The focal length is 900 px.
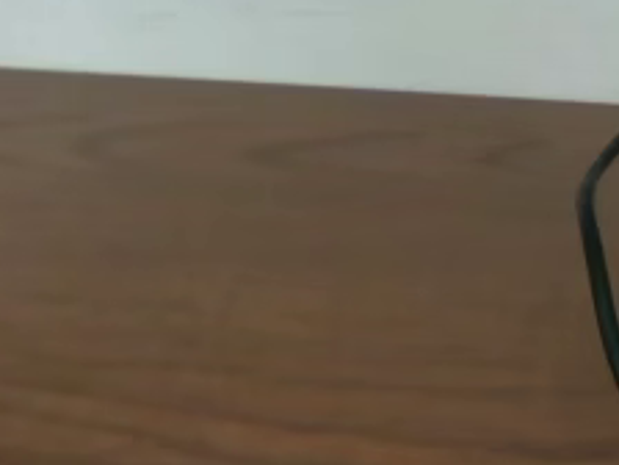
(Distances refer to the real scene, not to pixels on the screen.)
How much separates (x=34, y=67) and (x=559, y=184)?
38.1cm

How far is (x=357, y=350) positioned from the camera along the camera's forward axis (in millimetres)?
382

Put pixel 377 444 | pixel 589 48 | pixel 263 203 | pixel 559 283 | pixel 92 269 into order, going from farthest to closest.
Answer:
1. pixel 589 48
2. pixel 263 203
3. pixel 92 269
4. pixel 559 283
5. pixel 377 444

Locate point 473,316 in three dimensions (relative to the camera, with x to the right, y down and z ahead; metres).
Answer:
(0.074, 0.038, 0.397)

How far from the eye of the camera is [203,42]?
2.084ft

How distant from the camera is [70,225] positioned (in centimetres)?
48.3

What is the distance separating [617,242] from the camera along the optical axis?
1.446 feet

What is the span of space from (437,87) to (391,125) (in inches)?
2.70

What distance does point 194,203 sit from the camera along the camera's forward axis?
1.631ft

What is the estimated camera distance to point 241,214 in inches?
19.14

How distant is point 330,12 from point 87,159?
185 millimetres

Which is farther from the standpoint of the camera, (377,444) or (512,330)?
(512,330)

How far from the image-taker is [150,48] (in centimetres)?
64.5

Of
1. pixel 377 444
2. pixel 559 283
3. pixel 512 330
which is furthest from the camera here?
pixel 559 283

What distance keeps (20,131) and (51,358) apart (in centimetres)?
23.1

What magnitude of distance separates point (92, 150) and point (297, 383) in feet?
0.81

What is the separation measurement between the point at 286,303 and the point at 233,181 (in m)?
0.12

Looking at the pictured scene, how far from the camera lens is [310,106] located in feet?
1.97

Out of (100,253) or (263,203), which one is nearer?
(100,253)

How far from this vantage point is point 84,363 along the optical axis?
1.273ft

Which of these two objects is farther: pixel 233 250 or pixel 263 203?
pixel 263 203

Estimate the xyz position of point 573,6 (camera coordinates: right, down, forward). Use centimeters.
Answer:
(17.4, -14.9, 57.0)

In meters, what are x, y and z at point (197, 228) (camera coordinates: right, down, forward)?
(-0.054, -0.002, 0.474)
